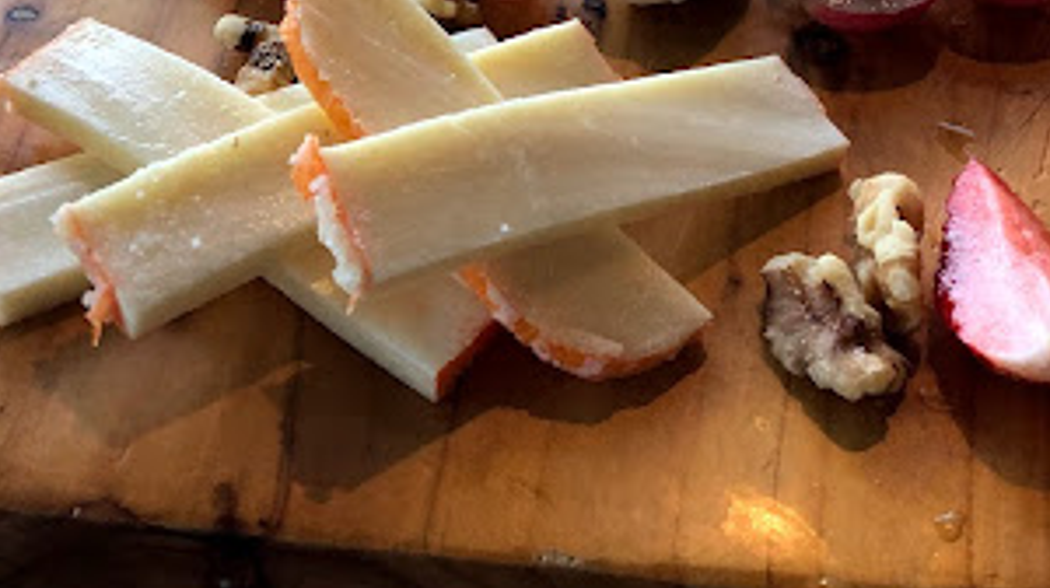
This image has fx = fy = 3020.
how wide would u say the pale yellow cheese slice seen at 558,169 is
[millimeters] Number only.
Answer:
21
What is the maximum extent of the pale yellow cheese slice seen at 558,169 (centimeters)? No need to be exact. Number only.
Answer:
9
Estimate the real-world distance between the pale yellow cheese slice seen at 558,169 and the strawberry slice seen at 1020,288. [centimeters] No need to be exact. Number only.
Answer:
8
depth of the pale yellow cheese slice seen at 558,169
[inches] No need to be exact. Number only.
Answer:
20
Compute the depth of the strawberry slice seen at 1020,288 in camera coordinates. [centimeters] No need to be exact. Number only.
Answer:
50
